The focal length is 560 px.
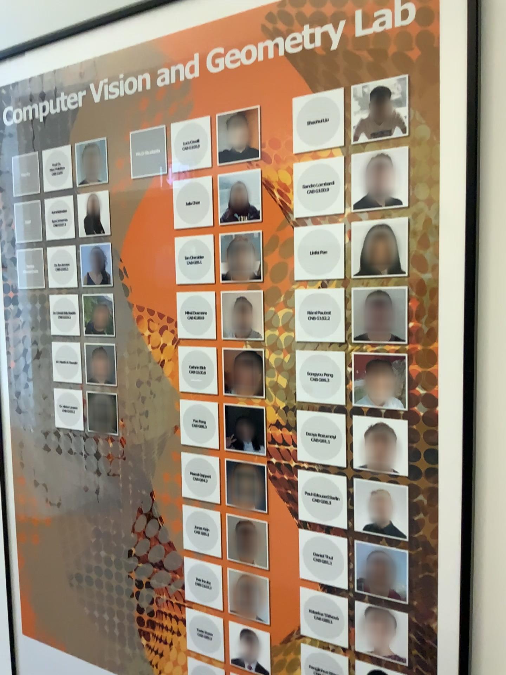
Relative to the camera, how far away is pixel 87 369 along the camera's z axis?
1027 mm

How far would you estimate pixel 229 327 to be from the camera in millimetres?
868

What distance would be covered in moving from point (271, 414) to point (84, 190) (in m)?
0.52

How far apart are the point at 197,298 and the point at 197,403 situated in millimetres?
169

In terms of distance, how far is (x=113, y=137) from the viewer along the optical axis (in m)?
0.96

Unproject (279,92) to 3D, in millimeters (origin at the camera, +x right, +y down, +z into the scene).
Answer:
(39, -337, 798)

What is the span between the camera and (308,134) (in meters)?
0.78

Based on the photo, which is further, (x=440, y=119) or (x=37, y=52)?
(x=37, y=52)

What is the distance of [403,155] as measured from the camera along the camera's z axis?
72 cm

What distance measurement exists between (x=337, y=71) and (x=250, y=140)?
6.0 inches

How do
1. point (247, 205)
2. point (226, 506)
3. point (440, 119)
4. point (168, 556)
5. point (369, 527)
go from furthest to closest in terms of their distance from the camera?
point (168, 556)
point (226, 506)
point (247, 205)
point (369, 527)
point (440, 119)

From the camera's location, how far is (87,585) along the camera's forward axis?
3.50 feet

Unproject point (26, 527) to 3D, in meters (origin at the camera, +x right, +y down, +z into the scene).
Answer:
(-0.46, 0.40, 1.15)

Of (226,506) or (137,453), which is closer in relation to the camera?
(226,506)

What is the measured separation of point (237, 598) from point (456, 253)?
0.62 metres

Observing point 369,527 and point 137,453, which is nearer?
point 369,527

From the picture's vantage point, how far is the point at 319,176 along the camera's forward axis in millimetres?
779

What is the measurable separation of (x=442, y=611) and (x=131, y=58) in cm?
95

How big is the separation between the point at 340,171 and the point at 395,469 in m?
0.41

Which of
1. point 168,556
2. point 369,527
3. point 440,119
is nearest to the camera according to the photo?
point 440,119

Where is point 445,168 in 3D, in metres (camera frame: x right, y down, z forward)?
(0.24, -0.20, 0.69)

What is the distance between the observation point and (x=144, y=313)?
94 centimetres

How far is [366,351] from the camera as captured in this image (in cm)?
76
